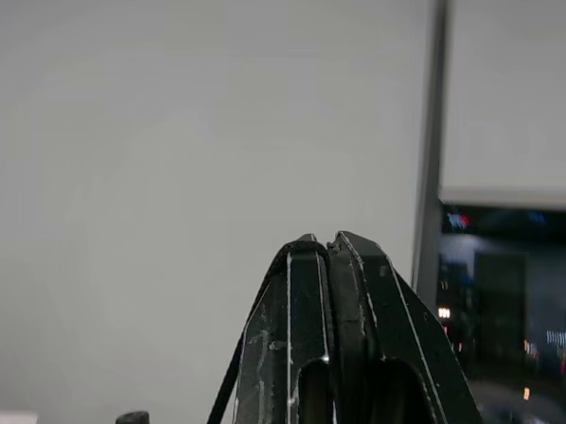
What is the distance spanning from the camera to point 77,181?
0.833 m

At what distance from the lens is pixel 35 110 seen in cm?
85.0

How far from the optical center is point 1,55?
0.869 m

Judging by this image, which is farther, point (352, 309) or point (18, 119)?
point (18, 119)

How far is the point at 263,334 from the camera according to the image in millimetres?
65

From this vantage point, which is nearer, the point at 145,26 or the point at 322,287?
the point at 322,287

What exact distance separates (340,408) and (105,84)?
92.5 centimetres

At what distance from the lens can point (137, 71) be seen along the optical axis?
82.2cm

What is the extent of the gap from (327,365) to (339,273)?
0.068 feet

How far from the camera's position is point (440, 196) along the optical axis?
2.227ft

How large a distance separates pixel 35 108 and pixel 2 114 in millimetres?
90

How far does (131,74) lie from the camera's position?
82.3 cm

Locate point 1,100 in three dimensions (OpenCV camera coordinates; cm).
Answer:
(-66.5, -26.3, 86.5)

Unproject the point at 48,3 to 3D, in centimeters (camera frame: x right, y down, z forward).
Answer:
(-54.9, -48.9, 85.4)

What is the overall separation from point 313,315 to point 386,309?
1.3 centimetres

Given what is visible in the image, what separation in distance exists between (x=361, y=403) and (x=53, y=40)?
1.049m

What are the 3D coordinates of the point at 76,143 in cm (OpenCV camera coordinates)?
(-46.7, -15.5, 83.2)

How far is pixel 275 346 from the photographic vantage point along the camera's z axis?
0.062m

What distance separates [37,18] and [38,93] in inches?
7.07

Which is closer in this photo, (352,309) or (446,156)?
(352,309)

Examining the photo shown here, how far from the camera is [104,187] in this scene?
0.825 metres
